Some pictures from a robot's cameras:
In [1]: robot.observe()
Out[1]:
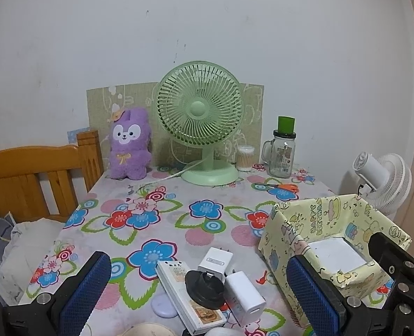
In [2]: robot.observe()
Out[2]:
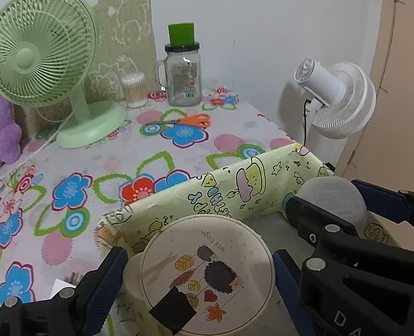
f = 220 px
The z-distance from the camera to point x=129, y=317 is 8.8 cm.
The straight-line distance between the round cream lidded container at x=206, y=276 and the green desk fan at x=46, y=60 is 34.2 cm.
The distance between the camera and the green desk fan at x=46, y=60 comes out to 21.9 cm.
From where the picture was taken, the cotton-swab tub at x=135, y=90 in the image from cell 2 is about 44.9 cm away.
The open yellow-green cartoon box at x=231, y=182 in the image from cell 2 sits 18.1 cm from the camera.
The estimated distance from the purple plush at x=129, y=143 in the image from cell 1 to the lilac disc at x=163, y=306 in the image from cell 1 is 47.8 cm.
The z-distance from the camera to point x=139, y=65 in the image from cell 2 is 48.9 cm.
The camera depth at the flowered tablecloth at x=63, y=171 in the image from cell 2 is 32.0 cm.
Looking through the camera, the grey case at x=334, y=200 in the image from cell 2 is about 12.0 cm away.
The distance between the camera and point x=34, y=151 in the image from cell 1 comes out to 60.2 cm.
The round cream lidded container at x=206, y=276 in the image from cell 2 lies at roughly 10.0 cm from the camera.
